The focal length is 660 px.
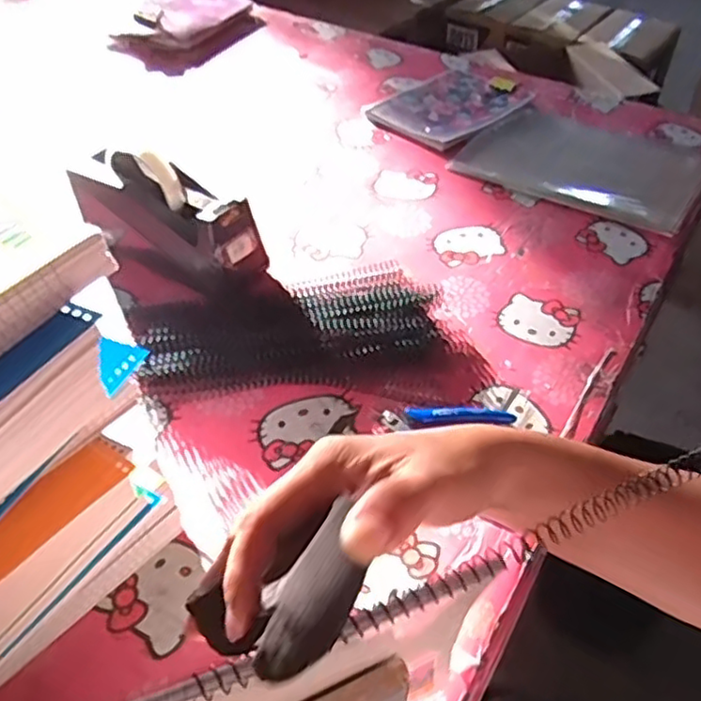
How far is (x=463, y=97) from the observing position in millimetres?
1028

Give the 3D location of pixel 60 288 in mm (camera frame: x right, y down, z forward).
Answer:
(-132, -27, 326)

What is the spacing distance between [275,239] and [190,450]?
12.65 inches

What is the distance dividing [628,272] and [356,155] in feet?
1.348

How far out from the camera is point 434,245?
0.766 metres

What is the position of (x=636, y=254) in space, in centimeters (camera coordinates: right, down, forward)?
(33.4, -11.2, 74.3)

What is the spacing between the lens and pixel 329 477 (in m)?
0.257

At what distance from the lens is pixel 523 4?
257.3 cm

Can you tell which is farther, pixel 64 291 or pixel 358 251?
pixel 358 251

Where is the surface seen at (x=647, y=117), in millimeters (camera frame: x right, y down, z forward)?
(444, -346, 963)

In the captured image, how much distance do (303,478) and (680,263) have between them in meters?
1.793

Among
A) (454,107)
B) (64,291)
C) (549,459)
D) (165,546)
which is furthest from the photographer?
(454,107)

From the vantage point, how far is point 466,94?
1030mm

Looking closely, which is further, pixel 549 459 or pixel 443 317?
pixel 443 317

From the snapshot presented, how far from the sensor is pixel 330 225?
2.598 feet

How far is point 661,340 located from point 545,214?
1.111 m

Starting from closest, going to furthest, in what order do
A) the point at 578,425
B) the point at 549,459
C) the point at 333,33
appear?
the point at 549,459, the point at 578,425, the point at 333,33

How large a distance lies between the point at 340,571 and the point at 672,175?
89.3 centimetres

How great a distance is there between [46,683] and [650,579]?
0.376 meters

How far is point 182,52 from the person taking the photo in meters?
1.172

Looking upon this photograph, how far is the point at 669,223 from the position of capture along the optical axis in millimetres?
780

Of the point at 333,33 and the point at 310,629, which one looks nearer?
the point at 310,629

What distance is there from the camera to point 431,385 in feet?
1.958
